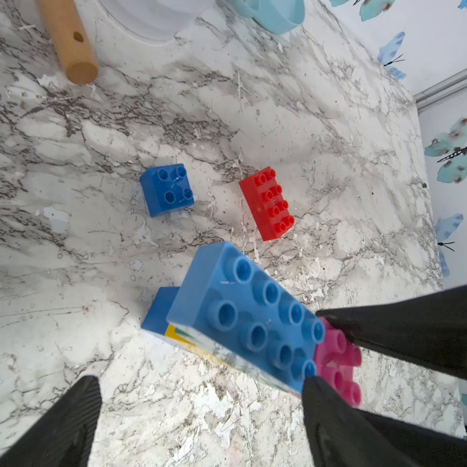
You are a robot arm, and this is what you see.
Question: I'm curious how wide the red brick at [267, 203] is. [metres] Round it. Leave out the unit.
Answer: 0.04

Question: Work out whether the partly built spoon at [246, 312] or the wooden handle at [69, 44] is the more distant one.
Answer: wooden handle

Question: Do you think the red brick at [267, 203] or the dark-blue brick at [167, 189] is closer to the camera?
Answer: dark-blue brick

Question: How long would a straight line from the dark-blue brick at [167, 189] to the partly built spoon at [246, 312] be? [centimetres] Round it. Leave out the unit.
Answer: 13

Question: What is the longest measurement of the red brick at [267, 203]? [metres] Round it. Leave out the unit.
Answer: 0.06

